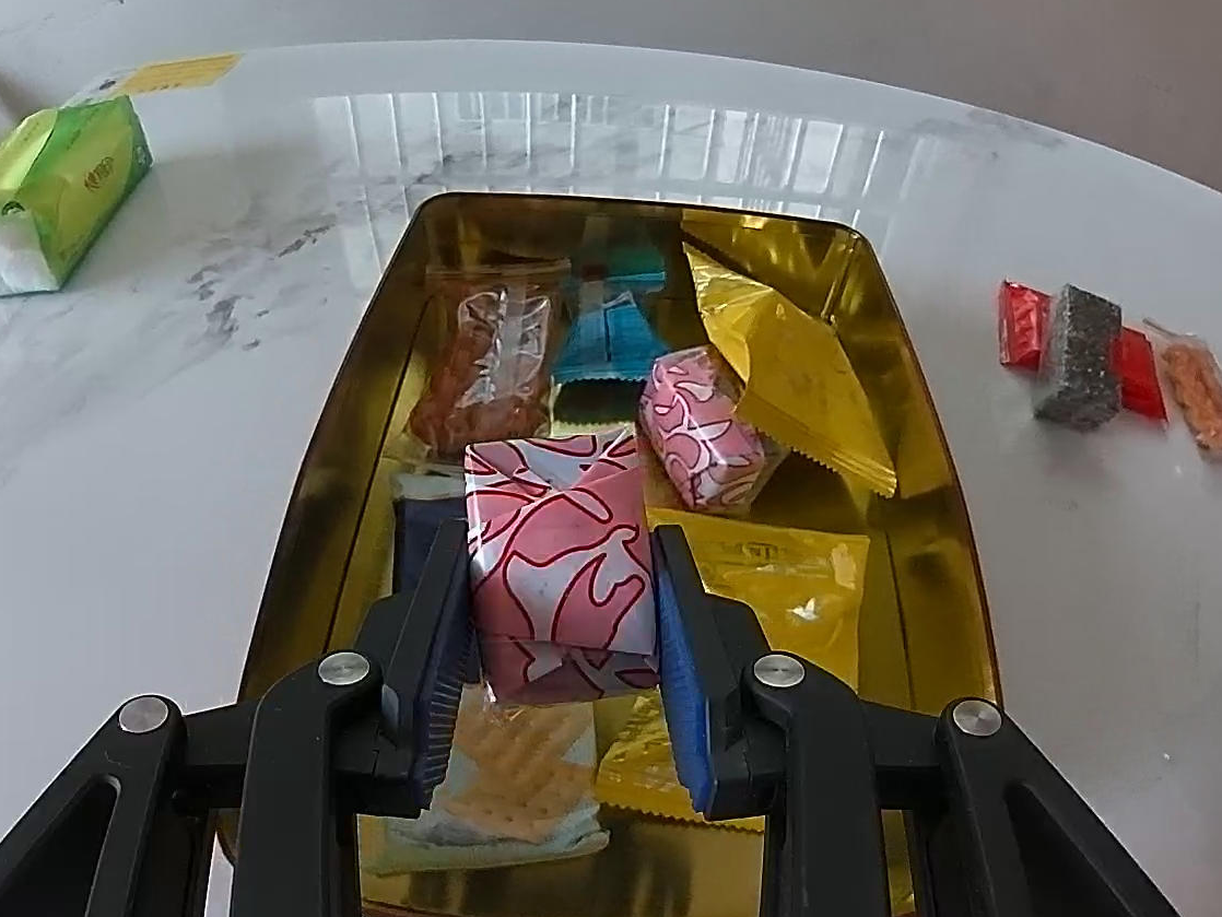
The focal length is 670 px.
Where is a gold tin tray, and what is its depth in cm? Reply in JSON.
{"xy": [666, 886], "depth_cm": 13.2}
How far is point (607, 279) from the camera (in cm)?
26.5
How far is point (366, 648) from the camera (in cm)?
8.0
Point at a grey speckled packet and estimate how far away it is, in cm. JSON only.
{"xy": [1079, 383], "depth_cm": 22.0}
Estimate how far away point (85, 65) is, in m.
1.008
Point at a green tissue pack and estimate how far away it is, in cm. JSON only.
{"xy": [47, 190], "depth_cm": 28.0}
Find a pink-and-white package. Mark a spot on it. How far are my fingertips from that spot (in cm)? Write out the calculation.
Where the fingertips would meet: at (556, 541), depth ≈ 13.1 cm
Pink-and-white package: at (563, 610), depth ≈ 9.8 cm
Forward = object depth − fingertip depth = 9.8 − 13.1 = -3.3 cm
Right of the fingertips ≈ 0.1 cm
Down from the fingertips ≈ 0.2 cm
Total distance = √(forward² + right² + down²) = √((-3.3)² + 0.1² + 0.2²) = 3.3 cm
